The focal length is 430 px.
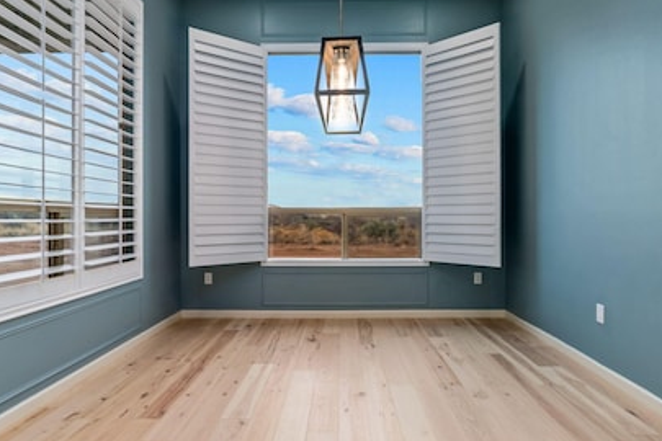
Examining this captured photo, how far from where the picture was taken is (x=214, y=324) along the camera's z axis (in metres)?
4.02

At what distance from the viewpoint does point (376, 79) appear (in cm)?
453

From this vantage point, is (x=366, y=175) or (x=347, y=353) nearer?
(x=347, y=353)

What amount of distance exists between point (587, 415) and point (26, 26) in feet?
11.1

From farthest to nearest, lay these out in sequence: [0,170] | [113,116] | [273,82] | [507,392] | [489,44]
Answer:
[273,82], [489,44], [113,116], [507,392], [0,170]

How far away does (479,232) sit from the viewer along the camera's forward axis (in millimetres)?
3807

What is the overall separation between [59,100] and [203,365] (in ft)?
6.05

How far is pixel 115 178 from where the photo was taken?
3004 millimetres

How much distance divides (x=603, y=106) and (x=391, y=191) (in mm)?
2302

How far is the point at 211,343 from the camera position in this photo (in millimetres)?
3429

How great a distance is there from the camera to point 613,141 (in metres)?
2.57

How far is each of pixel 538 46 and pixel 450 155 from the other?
1115 mm

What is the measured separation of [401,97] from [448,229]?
63.2 inches

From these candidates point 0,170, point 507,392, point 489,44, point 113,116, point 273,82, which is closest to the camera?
point 0,170

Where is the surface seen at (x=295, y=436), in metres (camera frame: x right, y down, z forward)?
(-0.16, 0.99, 1.98)

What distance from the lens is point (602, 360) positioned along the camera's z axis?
105 inches

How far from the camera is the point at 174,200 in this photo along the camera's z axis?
13.5ft

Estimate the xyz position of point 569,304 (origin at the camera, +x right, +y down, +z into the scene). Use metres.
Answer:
(1.70, 0.60, 3.07)

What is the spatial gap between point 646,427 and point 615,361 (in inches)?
21.4

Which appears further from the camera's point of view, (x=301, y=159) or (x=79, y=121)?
(x=301, y=159)

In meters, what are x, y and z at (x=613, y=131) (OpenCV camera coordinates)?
(1.69, -0.53, 2.56)

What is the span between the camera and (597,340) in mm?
2723
